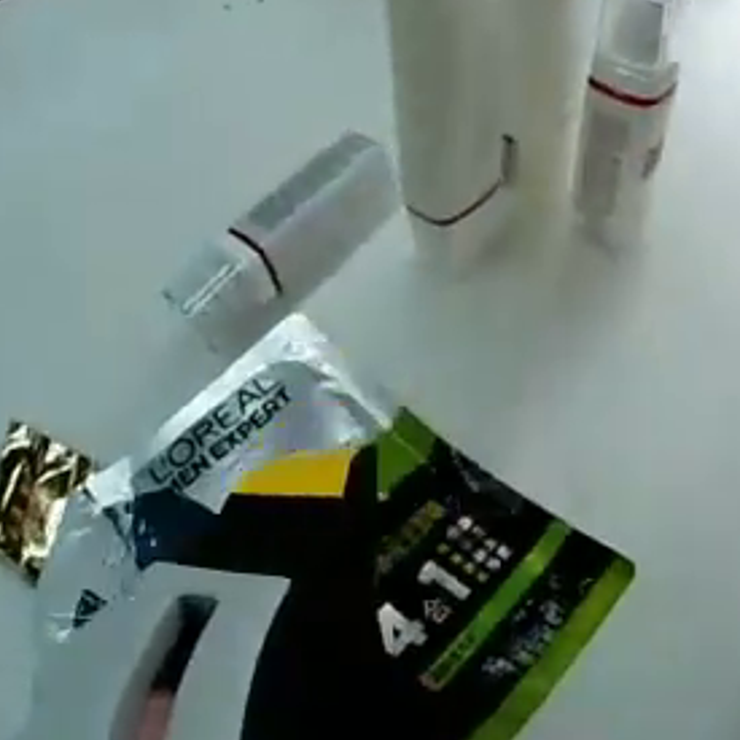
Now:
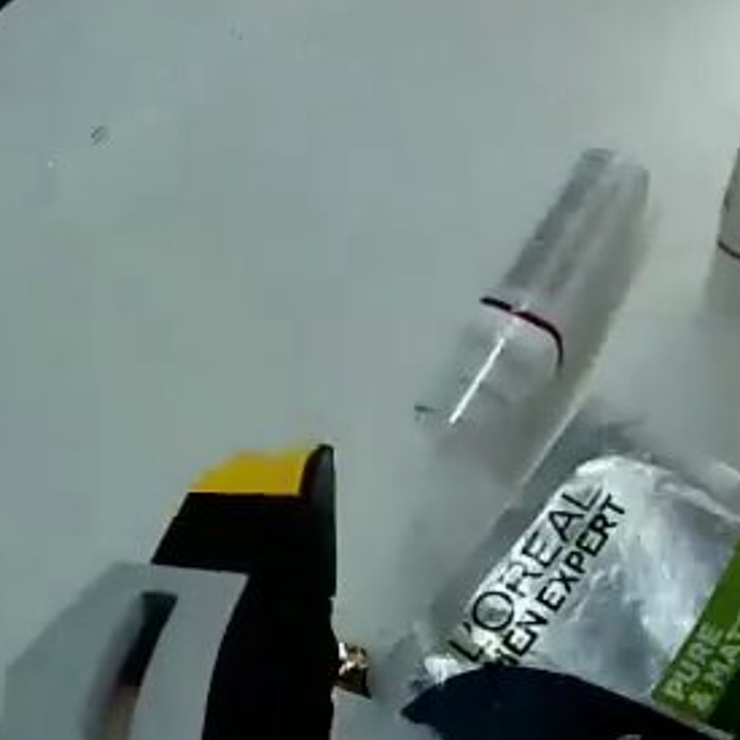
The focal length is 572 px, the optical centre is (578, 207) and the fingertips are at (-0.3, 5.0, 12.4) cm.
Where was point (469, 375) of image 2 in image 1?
[204, 281]
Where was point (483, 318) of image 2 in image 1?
[225, 244]
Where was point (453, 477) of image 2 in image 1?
[187, 359]
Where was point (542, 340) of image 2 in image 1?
[256, 260]
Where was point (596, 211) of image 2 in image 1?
[336, 178]
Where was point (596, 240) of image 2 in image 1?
[322, 197]
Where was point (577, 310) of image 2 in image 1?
[292, 246]
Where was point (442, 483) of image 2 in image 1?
[180, 362]
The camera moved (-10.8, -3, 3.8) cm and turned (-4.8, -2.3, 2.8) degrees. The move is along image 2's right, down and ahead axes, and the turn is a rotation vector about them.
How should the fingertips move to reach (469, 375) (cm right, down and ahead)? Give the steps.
Same point in image 1: (204, 281)
Lens distortion: too large to triangulate
Depth by eye ~ 15.9 cm
Right of the camera ~ -3.2 cm
Down from the camera ~ 4.9 cm
From the fingertips = (right, down, depth) - fingertips = (-3.2, 4.9, 15.9) - (-0.3, 5.0, 12.4) = (-2.9, -0.1, 3.5) cm
Would closing now pinch that exact spot? no
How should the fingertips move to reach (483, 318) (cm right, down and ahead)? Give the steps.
Same point in image 1: (225, 244)
Lens distortion: too large to triangulate
Depth by eye ~ 17.0 cm
Right of the camera = (x - centre x) * depth / focal length = (483 - 578) * 17.0 / 572 = -2.8 cm
Down from the camera = (y - centre y) * depth / focal length = (318 - 207) * 17.0 / 572 = 3.3 cm
From the fingertips = (right, down, depth) - fingertips = (-2.8, 3.3, 17.0) - (-0.3, 5.0, 12.4) = (-2.5, -1.7, 4.6) cm
Would closing now pinch that exact spot? no
